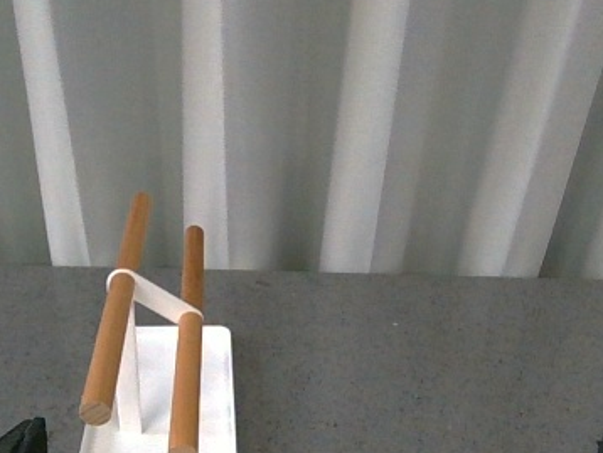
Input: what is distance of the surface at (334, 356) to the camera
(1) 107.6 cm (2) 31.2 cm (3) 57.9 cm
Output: 3
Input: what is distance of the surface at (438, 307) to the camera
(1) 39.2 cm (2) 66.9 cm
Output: 2
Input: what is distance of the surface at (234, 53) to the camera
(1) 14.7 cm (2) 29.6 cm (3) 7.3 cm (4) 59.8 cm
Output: 4
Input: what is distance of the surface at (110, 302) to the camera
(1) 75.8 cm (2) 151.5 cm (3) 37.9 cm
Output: 3
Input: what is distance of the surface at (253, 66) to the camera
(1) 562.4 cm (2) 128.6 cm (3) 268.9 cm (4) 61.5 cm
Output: 4
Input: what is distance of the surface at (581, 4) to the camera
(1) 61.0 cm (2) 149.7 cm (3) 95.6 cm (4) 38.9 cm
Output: 1
